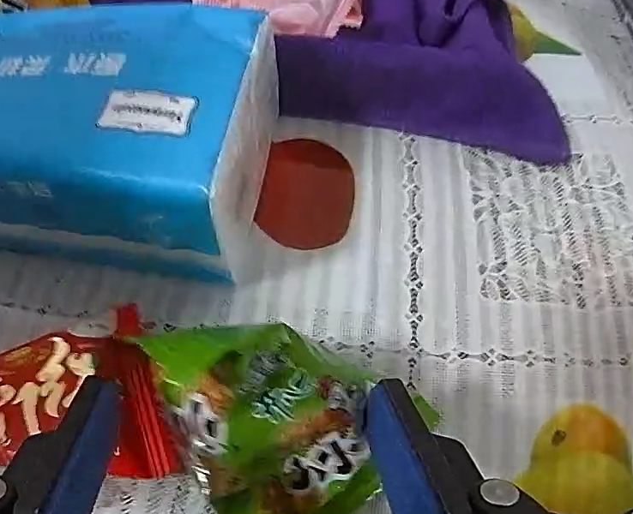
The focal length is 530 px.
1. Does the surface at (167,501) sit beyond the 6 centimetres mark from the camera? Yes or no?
Yes.
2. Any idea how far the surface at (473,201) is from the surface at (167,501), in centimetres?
15.1 centimetres.
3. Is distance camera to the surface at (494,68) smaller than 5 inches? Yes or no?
No.
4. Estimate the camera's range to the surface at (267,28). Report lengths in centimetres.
16.9 centimetres.
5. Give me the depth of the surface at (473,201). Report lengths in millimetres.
198 millimetres.
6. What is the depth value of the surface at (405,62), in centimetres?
19.3 centimetres.
